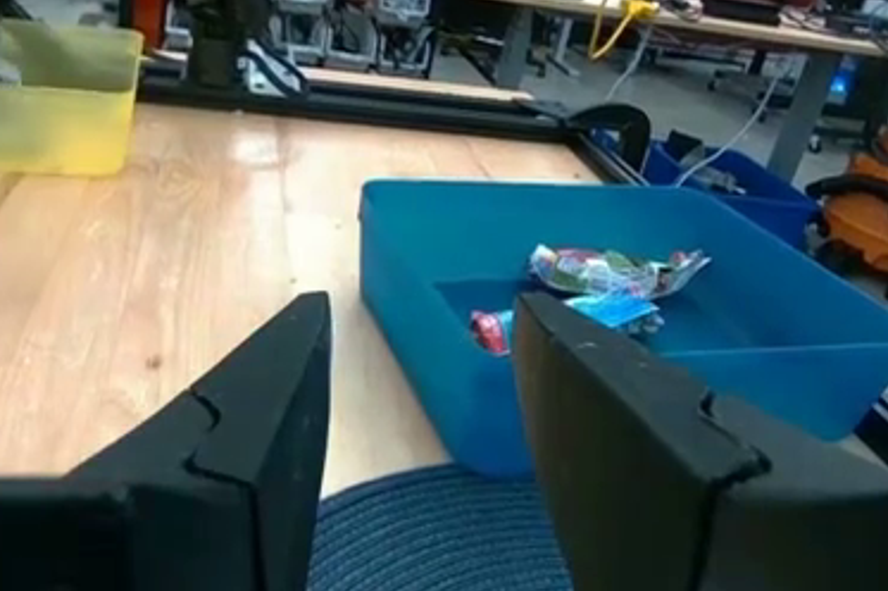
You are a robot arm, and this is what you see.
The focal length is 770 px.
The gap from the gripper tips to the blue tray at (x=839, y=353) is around 33.9cm.
